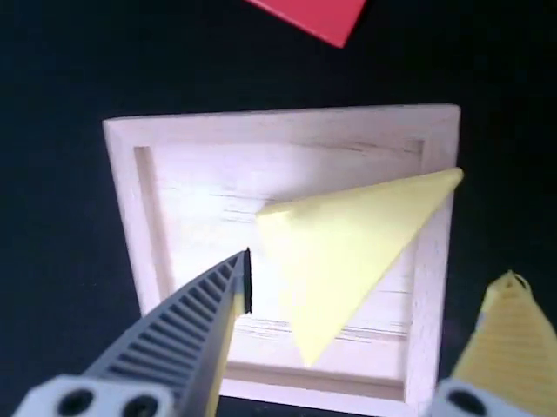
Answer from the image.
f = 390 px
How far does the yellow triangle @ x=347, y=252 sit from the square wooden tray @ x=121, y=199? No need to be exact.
~9 cm
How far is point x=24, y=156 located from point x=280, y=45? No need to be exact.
~12 cm
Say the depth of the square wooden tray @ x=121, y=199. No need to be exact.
Maybe 16 cm.
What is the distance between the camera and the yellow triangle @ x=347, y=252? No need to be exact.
Around 14 cm.
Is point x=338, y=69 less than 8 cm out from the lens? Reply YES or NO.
NO.
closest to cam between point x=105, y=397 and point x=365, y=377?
That's point x=105, y=397.
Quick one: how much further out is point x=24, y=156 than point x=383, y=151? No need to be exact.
4 cm farther.
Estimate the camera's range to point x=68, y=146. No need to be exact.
16 cm, roughly.
